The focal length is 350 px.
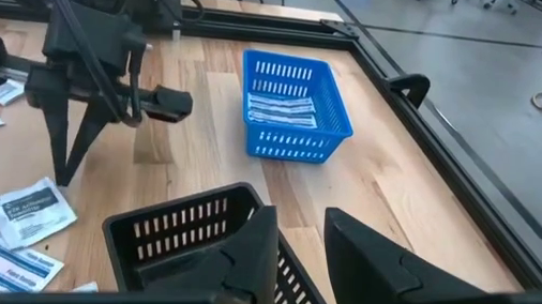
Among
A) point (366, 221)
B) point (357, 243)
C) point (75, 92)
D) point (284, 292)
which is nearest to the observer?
point (357, 243)

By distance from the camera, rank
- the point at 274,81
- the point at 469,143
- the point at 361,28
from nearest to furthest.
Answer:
the point at 274,81 < the point at 469,143 < the point at 361,28

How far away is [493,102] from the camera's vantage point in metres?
2.535

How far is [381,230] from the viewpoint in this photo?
345mm

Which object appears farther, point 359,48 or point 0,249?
point 359,48

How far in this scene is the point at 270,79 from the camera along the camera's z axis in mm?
468

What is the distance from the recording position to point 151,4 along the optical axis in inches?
20.80

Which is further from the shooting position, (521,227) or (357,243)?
(521,227)

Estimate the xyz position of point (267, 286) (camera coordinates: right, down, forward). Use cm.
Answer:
(-0.1, 2.8, 7.3)

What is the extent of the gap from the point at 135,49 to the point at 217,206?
132mm

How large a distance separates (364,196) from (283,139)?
10.8 cm

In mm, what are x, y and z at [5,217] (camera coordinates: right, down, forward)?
(-213, 53, 274)

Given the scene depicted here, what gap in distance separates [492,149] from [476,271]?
6.868ft

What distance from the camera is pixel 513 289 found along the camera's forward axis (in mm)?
323

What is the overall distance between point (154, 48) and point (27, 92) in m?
0.270

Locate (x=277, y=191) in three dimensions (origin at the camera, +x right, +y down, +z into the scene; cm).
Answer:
(0.7, 4.0, 35.6)

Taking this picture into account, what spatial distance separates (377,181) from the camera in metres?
0.398

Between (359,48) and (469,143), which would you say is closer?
(359,48)

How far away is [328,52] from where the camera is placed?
0.624 meters

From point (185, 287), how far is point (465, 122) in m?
2.537

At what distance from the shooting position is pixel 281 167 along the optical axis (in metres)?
0.383

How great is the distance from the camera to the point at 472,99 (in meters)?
2.516

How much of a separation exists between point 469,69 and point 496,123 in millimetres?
763
